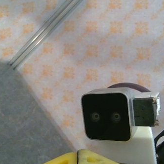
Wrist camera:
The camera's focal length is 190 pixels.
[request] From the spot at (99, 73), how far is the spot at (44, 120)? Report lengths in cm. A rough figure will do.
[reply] About 26 cm
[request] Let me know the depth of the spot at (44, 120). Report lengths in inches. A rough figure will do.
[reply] About 26 in
